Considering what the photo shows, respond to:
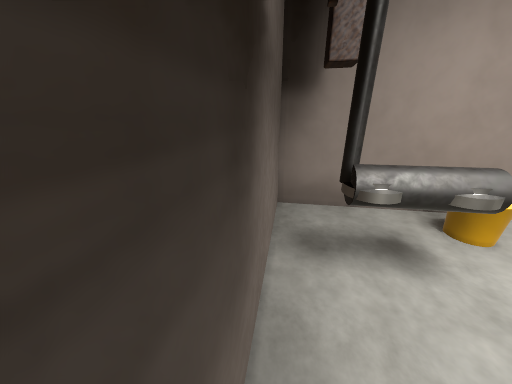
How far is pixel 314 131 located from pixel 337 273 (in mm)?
1352

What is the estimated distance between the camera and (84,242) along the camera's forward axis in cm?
12.5

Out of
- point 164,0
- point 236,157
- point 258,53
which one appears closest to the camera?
point 164,0

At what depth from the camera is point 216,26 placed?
30.8 centimetres

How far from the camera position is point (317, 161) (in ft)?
6.87

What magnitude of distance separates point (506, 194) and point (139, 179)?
62.78 inches

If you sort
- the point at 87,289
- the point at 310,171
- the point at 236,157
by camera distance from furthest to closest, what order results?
the point at 310,171 → the point at 236,157 → the point at 87,289

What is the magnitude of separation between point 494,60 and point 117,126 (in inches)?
105.12

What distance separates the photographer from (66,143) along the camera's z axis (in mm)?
112

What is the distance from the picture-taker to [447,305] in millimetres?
1052

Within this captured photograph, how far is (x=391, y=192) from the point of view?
1.06 meters

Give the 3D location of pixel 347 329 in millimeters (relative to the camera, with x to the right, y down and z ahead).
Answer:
(437, 656, 937)

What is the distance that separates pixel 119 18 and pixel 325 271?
1429 mm

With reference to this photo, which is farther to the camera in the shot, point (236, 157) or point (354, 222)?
point (354, 222)

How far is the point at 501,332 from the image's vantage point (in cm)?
92.0

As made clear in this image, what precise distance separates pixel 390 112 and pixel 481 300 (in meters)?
1.53

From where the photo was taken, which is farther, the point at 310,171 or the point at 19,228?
the point at 310,171

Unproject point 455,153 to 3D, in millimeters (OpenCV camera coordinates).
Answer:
(1878, -362, 1849)

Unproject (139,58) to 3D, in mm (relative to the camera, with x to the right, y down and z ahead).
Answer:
(-95, -109, 160)

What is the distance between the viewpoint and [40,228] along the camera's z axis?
10.2 centimetres

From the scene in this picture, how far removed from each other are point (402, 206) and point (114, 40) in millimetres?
1385

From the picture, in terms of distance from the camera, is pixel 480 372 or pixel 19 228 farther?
pixel 480 372

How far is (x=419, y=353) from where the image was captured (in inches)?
33.10
